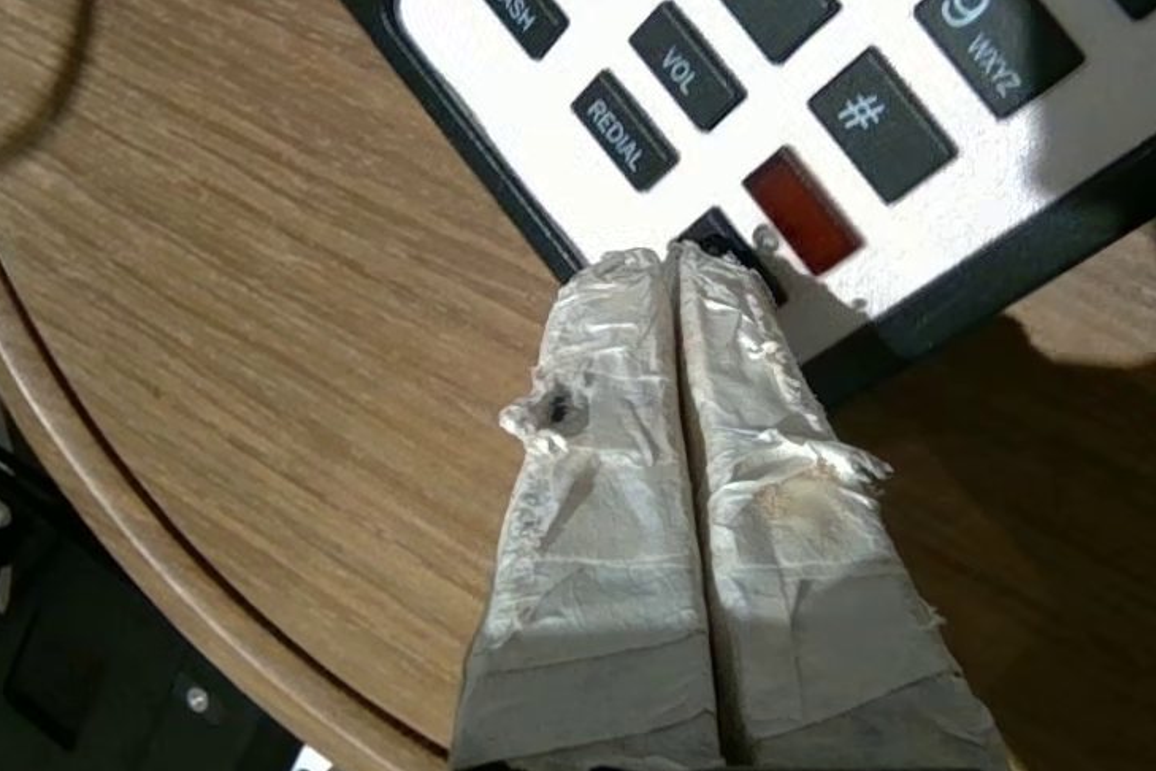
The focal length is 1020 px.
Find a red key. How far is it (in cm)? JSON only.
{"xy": [801, 211], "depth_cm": 12.1}
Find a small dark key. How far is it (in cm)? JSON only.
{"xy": [727, 235], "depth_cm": 12.8}
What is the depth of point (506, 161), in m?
0.14
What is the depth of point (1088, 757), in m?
0.16
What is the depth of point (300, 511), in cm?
22.9
